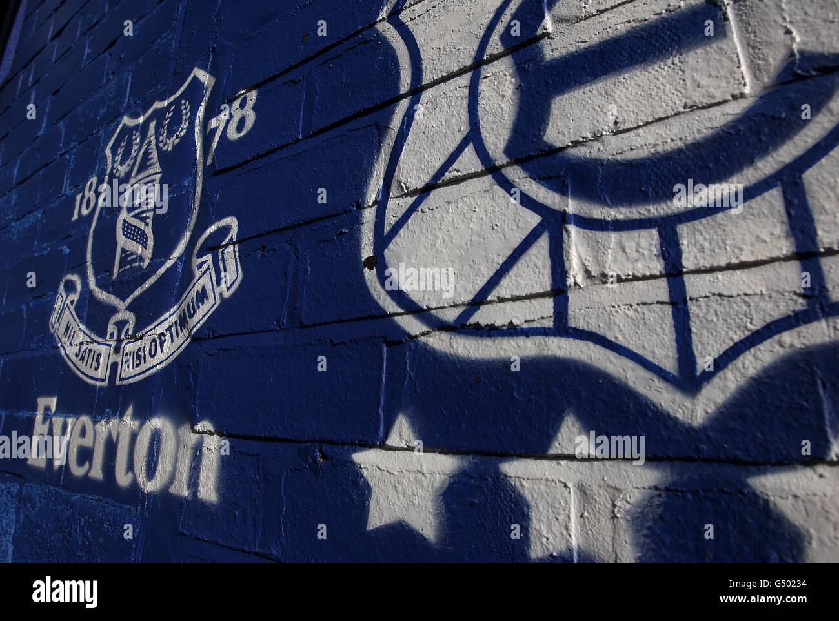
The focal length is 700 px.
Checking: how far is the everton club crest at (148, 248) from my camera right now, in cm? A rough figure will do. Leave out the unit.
63

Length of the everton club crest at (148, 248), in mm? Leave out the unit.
290

